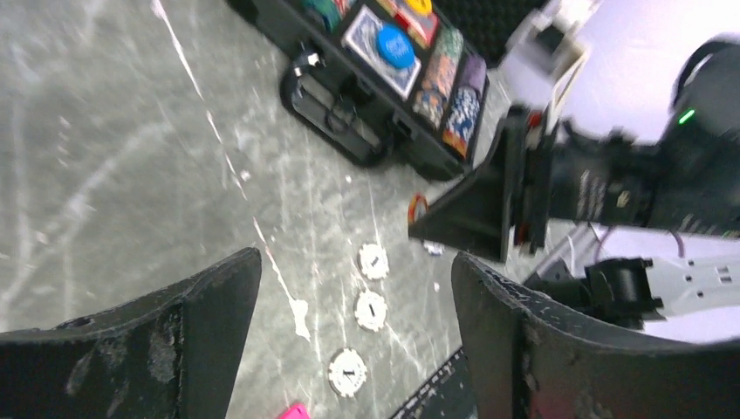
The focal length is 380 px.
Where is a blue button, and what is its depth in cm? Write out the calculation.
Location: (393, 44)
Edge pixels: (379, 31), (412, 64)
Apparent size = √((412 − 379)² + (64 − 31)²) = 47 px
Real size ≈ 4.9 cm
Distance from the camera = focal length × real size ÷ apparent size = 380 × 4.9 ÷ 47 = 39.6 cm
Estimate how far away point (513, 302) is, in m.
0.091
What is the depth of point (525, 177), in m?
0.242
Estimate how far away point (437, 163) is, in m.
0.448
